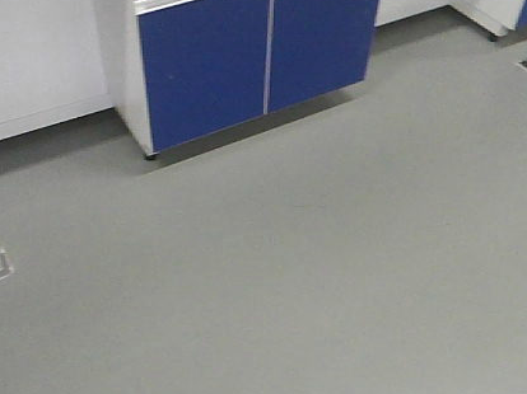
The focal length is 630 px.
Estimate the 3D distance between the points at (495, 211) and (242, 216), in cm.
75.8
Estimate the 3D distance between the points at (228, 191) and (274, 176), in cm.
15.6
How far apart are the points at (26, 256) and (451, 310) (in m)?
1.153
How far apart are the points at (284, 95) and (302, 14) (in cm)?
25.6
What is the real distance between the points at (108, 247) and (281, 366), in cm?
60.6
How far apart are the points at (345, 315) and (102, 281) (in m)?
0.645
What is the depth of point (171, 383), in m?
1.477
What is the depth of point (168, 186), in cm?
192.1
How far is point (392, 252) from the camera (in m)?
1.733
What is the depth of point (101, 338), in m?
1.541
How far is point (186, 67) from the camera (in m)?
1.717
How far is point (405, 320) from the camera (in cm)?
156.6
